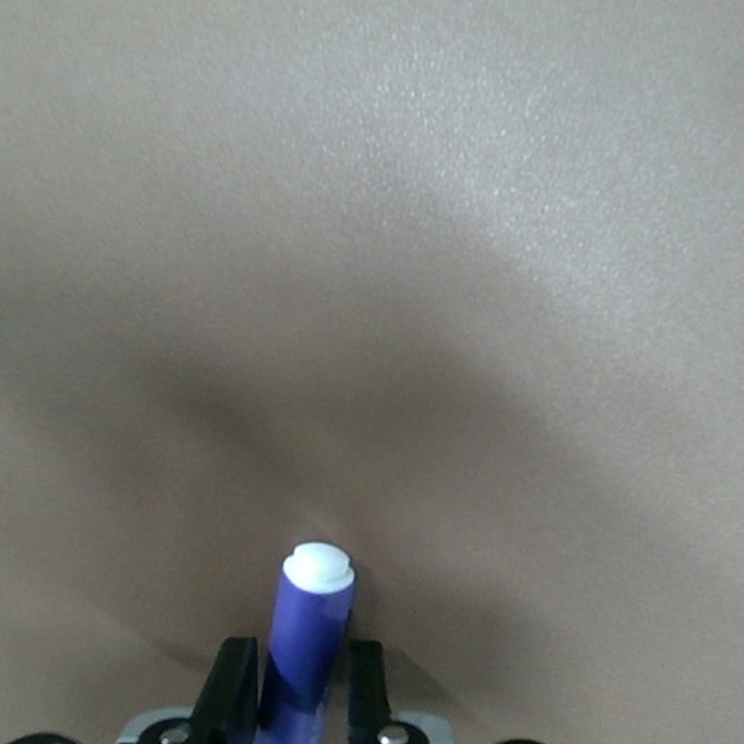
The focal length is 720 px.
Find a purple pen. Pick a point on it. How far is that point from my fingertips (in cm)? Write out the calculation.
Where the fingertips would meet: pixel (299, 684), depth ≈ 16.4 cm
Purple pen: pixel (315, 590), depth ≈ 14.5 cm
Forward = object depth - fingertip depth = 14.5 - 16.4 = -1.9 cm
Right of the fingertips ≈ 0.4 cm
Down from the fingertips ≈ -2.7 cm
Distance = √(forward² + right² + down²) = √((-1.9)² + 0.4² + (-2.7)²) = 3.3 cm
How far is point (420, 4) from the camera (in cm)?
12.9
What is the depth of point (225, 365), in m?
0.147
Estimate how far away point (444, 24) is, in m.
0.129
